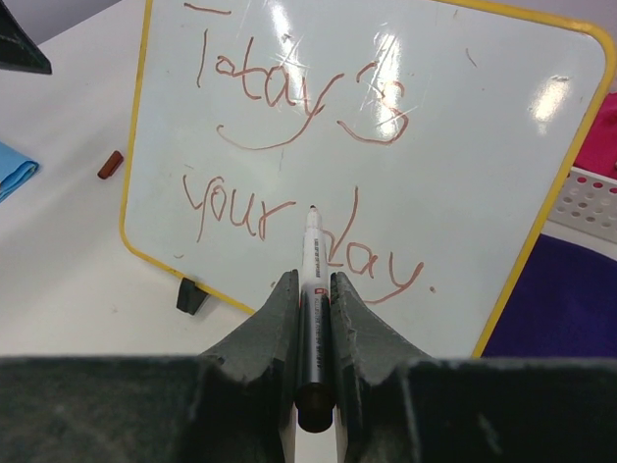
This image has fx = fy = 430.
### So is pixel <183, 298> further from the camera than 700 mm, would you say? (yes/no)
No

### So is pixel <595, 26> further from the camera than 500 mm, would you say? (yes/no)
No

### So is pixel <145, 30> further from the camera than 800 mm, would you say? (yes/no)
No

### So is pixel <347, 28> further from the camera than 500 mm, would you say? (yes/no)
No

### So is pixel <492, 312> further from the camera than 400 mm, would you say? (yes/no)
No

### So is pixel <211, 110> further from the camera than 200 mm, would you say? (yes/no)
Yes

